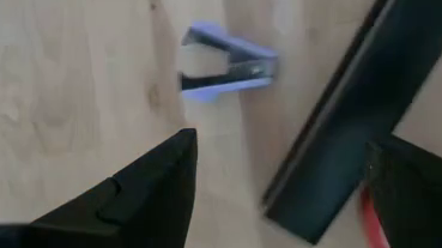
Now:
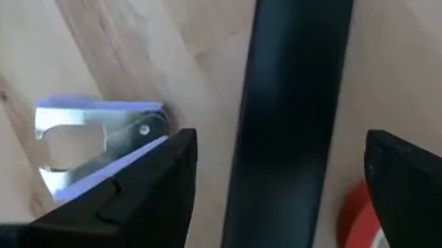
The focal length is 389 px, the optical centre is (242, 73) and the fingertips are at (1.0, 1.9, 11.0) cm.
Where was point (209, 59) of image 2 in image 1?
[317, 34]
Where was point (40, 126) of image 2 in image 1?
[184, 40]
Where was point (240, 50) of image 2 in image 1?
[343, 35]
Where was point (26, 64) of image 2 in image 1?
out of view
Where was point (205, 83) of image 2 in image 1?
[309, 49]
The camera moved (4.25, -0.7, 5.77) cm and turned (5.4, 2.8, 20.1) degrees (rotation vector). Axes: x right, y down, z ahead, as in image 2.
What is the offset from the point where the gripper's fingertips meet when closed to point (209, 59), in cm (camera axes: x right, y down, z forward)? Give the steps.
Match in image 1: (317, 34)
Lens distortion: small
With the camera's turn undone = (317, 34) rotated by (-5.4, -2.8, -20.1) degrees = (286, 50)
Parallax in x = 286 - 209 = 77 px
Pixels from centre = 286 - 242 = 44 px
Depth = (focal length * move right - pixels from centre * move ahead) / parallax = (389 * 4.25 - 44 * 5.77) / 77 = (1653.25 - 253.88) / 77 = 1399.37 / 77 = 18.2 cm
Right of the camera = (x - centre x) * depth / focal length = (209 - 242) * 18.2 / 389 = -1.5 cm
Down from the camera = (y - centre y) * depth / focal length = (59 - 73) * 18.2 / 389 = -0.7 cm
From the fingertips = (right, down, depth) - fingertips = (-1.5, -0.7, 18.2) - (1.0, 1.9, 11.0) = (-2.5, -2.6, 7.2) cm
Between the fingers? no
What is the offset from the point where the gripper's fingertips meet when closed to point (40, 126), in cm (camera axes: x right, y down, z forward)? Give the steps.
Match in image 1: (184, 40)
Lens distortion: small
With the camera's turn undone = (184, 40) rotated by (-5.4, -2.8, -20.1) degrees = (163, 101)
Parallax in x = 163 - 40 = 123 px
Pixels from centre = 163 - 242 = -79 px
Depth = (focal length * move right - pixels from centre * move ahead) / parallax = (389 * 4.25 - (-79) * 5.77) / 123 = (1653.25 - (-455.83)) / 123 = 2109.08 / 123 = 17.1 cm
Right of the camera = (x - centre x) * depth / focal length = (40 - 242) * 17.1 / 389 = -8.9 cm
Down from the camera = (y - centre y) * depth / focal length = (126 - 73) * 17.1 / 389 = 2.3 cm
From the fingertips = (right, down, depth) - fingertips = (-8.9, 2.3, 17.1) - (1.0, 1.9, 11.0) = (-9.9, 0.4, 6.1) cm
Between the fingers? no
